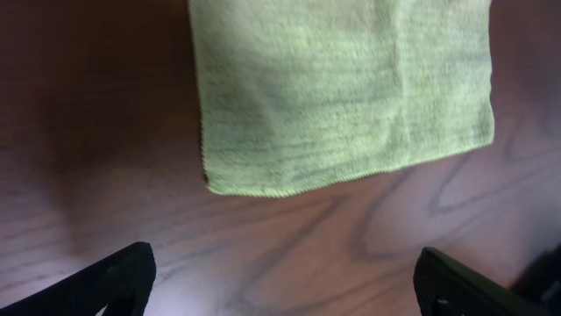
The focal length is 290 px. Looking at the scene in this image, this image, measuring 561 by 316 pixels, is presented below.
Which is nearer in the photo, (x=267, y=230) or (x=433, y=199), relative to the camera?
(x=267, y=230)

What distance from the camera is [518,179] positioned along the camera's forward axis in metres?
0.333

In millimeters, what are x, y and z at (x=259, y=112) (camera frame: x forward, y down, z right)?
(167, -27, -13)

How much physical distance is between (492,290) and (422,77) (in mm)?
204

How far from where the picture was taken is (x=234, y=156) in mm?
161

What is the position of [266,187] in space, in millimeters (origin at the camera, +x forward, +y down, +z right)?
(171, 17, -10)

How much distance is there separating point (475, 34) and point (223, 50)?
9.94 inches

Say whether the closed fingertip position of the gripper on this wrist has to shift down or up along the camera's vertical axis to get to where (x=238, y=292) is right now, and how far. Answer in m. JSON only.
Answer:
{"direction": "down", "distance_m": 0.046}

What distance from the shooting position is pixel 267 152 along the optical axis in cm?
17.1

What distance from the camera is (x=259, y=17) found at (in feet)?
0.544

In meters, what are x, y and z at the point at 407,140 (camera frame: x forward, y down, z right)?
(0.223, -0.014, 0.098)

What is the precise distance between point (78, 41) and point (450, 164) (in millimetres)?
293

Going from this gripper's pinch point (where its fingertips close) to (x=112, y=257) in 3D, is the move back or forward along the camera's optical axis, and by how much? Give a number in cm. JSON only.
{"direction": "back", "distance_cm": 1.7}

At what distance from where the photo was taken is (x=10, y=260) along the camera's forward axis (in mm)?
119

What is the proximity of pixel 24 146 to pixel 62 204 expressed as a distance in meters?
0.029

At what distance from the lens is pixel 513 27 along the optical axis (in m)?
0.311

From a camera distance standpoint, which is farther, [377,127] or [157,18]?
[377,127]

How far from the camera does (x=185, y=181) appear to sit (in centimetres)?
15.2

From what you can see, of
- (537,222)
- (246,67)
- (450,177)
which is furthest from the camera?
(537,222)

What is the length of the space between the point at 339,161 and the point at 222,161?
3.23 inches

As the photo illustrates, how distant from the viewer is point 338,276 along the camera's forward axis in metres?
0.207

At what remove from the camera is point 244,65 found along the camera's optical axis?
162 millimetres

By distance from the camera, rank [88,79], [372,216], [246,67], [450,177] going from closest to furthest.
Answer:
[88,79] < [246,67] < [372,216] < [450,177]

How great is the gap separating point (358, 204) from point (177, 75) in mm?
150

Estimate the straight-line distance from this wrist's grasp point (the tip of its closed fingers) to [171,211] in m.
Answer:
0.079

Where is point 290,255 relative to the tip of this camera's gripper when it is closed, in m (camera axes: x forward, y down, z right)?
(0.091, 0.030, 0.006)

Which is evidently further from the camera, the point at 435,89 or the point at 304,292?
the point at 435,89
